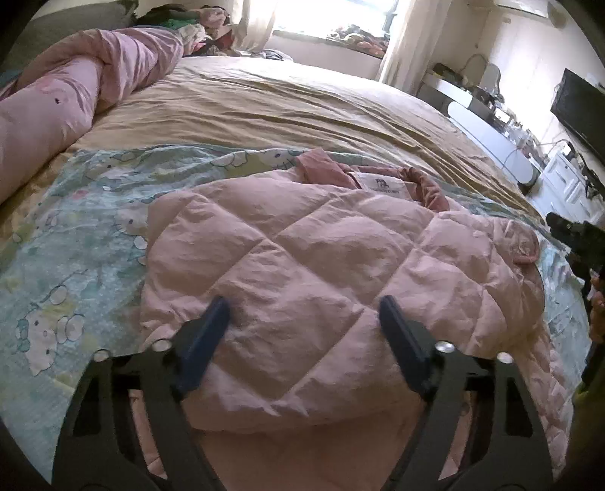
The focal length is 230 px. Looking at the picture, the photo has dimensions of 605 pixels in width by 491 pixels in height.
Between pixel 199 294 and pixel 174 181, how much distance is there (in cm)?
21.5

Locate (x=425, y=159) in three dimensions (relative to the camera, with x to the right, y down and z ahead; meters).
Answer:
(0.290, -0.192, 0.472)

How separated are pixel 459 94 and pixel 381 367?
94.94 inches

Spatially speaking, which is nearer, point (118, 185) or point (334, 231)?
point (334, 231)

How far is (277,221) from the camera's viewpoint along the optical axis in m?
0.154

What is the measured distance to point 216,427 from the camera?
0.251 feet

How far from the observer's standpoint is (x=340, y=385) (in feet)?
0.293

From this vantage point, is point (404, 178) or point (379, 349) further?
point (404, 178)

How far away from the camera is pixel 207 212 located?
0.153 metres

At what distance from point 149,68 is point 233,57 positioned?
770mm

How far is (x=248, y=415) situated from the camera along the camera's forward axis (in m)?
0.079

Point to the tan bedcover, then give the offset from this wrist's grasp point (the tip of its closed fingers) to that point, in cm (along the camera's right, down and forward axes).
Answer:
[303, 98], offset (0.3, -44.1, 44.7)

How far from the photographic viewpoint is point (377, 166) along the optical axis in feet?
1.234

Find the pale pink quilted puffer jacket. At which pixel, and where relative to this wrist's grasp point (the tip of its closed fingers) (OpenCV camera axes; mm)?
(303, 272), offset (1, -17, 0)

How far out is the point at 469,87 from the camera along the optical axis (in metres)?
1.615

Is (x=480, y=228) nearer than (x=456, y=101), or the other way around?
(x=480, y=228)

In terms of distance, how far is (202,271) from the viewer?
0.128m

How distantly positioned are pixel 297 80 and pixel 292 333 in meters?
0.913

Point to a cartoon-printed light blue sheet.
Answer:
(76,242)

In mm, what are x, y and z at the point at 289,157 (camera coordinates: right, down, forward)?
(-19, -120, 319)
